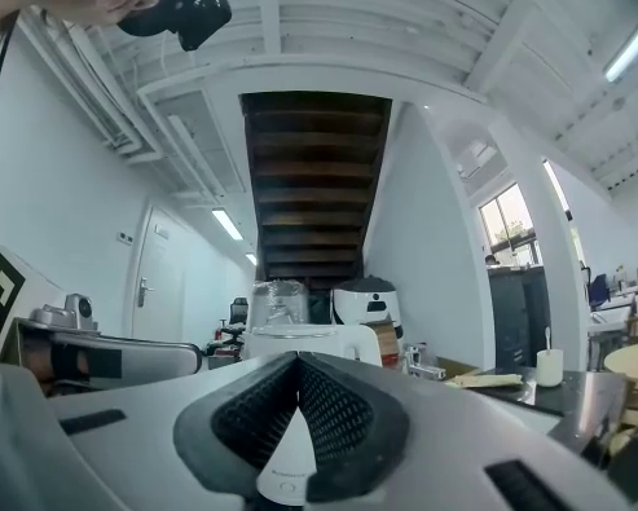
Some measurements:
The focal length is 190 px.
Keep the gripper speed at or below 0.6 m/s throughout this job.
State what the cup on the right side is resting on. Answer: a dark table
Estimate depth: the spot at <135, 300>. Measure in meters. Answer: 1.56 m
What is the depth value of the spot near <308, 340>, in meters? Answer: 0.24 m
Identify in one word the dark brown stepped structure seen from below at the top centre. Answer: stairs
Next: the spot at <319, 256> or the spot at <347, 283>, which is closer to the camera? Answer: the spot at <347, 283>
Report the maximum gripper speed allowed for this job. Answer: 0.6 m/s
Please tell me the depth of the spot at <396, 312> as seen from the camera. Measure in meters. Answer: 1.54 m
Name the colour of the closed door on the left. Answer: white
